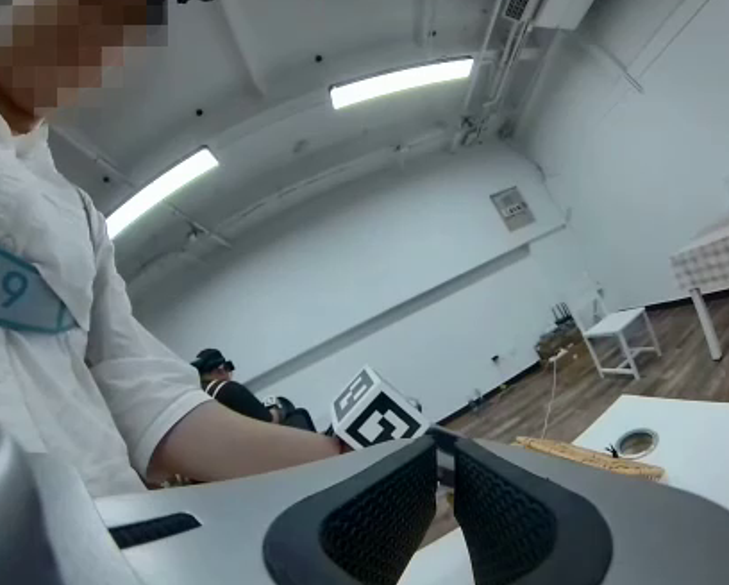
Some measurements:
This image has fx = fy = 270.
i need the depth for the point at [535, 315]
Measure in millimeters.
~2727 millimeters.

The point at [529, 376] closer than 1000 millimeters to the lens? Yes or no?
No.

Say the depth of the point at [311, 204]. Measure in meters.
~3.259 meters.

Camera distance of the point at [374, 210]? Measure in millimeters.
~3147 millimeters.

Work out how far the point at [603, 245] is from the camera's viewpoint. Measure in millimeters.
~2375 millimeters.

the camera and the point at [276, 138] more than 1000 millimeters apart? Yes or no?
Yes.

